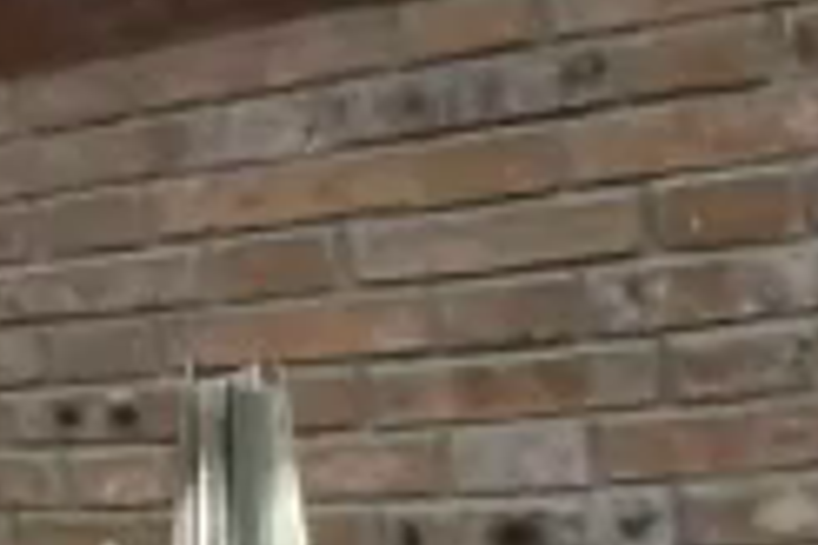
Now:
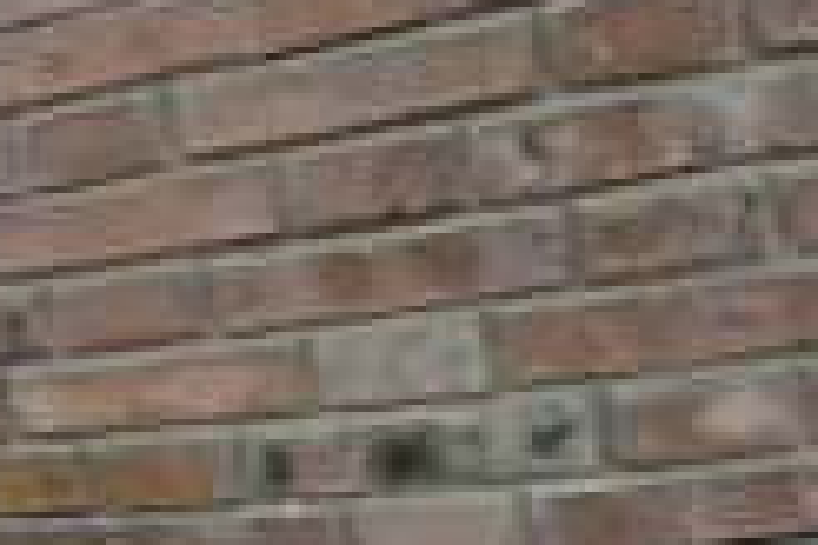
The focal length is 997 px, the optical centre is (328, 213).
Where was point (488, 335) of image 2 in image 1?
[591, 441]
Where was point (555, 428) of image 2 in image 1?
[640, 518]
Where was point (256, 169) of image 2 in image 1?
[413, 298]
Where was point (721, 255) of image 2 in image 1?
[779, 386]
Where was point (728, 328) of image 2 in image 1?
[782, 444]
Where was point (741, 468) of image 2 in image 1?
out of view
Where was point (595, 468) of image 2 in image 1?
out of view
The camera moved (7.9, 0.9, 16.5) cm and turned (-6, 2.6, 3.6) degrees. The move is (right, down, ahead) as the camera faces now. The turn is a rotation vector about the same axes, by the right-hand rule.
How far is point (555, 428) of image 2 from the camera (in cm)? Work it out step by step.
Same point in image 1: (640, 518)
Lens distortion: too large to triangulate
Depth by eye ≈ 60.1 cm
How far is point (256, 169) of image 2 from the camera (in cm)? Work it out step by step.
Same point in image 1: (413, 298)
Lens distortion: small
Corrected for the turn = (413, 298) rotated by (6, -2.6, -3.6) degrees = (369, 189)
Shift in x = 369 - 256 = 113 px
Pixels from centre = 369 - 328 = 41 px
Depth = (focal length * move right - pixels from centre * move ahead) / shift = (997 * 7.9 - 41 * 16.5) / 113 = (7876.3 - 676.5) / 113 = 7199.8 / 113 = 63.7 cm
